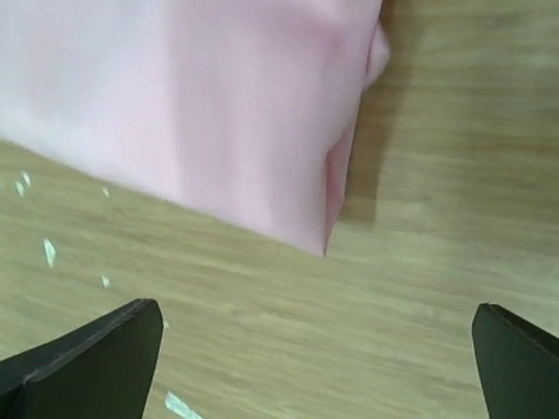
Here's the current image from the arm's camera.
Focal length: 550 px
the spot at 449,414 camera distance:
21.7 centimetres
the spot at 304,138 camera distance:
19.4 centimetres
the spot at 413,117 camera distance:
19.8 centimetres
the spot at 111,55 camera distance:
22.5 centimetres
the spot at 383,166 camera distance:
20.8 centimetres
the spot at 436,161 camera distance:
19.7 centimetres
